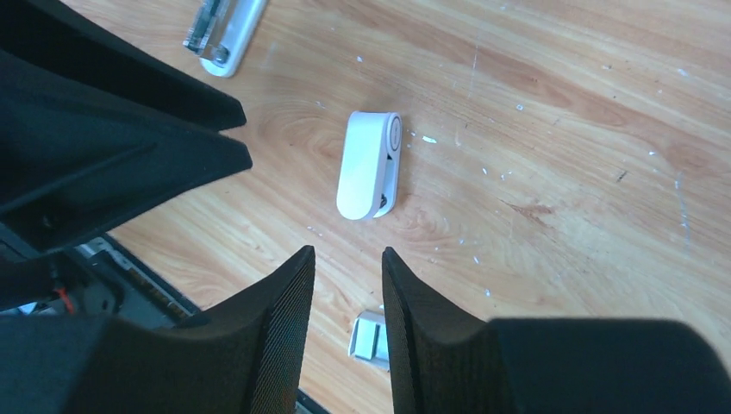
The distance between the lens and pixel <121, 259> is 13.8 inches.
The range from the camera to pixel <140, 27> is 12.0 inches.
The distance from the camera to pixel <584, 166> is 7.9 inches.
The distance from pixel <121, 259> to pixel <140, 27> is 8.3 inches.
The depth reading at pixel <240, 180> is 11.2 inches.
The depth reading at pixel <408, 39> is 9.0 inches.
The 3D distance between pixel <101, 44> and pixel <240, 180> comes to 6.2 inches.
